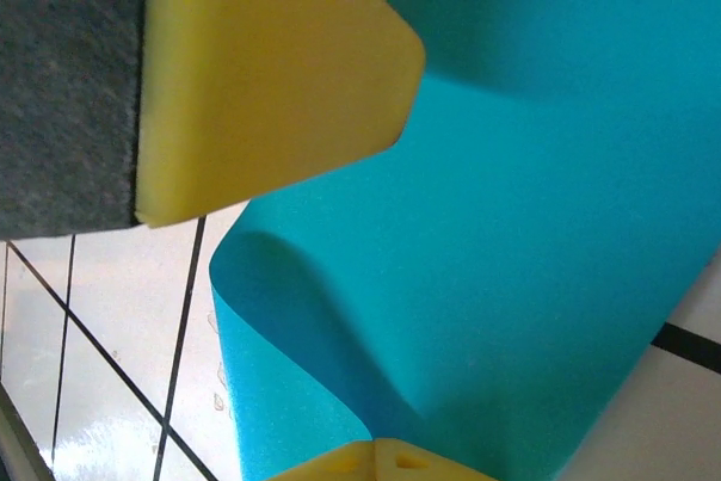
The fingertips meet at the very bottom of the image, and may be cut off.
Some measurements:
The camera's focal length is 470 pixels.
What movement along the gripper's own three axes takes its tips to the paper at pixel (519, 239) (cm)?
right: 2.5, then up: 4.4, then forward: 1.0
